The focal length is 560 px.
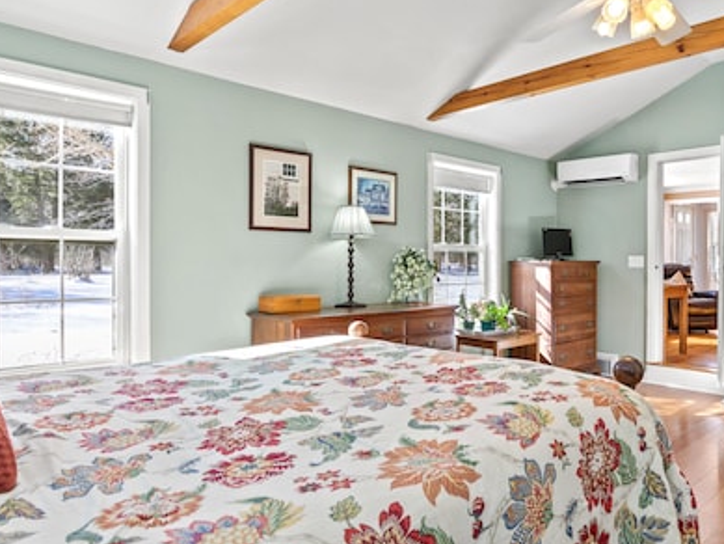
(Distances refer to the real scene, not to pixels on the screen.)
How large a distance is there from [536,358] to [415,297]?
1.28 m

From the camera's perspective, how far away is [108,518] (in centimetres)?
88

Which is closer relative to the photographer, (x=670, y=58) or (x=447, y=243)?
(x=670, y=58)

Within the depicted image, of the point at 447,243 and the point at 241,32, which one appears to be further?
the point at 447,243

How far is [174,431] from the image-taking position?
130 cm

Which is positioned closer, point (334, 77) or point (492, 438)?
point (492, 438)

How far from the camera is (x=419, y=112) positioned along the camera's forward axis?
4.39m

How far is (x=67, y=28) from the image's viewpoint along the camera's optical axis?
294 centimetres

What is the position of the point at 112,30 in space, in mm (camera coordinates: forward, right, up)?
(3006, -1193, 1187)

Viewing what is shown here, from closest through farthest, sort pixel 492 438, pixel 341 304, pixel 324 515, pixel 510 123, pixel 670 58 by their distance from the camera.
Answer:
pixel 324 515
pixel 492 438
pixel 670 58
pixel 341 304
pixel 510 123

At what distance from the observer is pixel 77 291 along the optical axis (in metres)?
3.16

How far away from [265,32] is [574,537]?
9.82 feet

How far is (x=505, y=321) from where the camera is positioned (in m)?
4.45

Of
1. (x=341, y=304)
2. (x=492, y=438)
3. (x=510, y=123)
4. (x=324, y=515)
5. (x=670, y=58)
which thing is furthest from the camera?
(x=510, y=123)

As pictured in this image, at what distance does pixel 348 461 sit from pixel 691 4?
13.4 ft

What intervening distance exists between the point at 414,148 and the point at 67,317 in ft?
8.89

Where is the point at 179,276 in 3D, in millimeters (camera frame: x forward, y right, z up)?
(3392, -996, -25)

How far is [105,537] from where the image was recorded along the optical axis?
2.69 ft

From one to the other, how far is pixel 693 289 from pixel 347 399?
28.0ft

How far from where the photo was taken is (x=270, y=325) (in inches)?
134

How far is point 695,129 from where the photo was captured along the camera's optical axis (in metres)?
4.73

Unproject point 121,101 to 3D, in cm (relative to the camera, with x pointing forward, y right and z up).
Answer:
(319, -122, 89)

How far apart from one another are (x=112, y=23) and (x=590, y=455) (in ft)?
9.58
